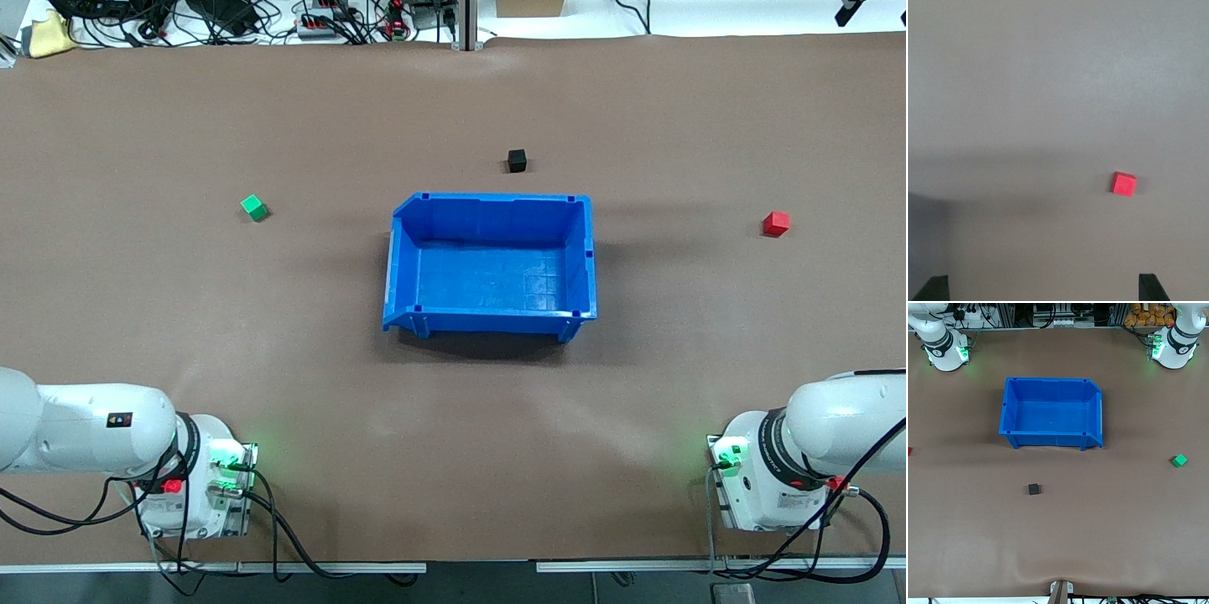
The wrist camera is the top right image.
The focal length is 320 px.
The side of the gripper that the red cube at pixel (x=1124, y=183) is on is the right.
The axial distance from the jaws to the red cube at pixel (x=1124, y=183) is 16.6 inches.
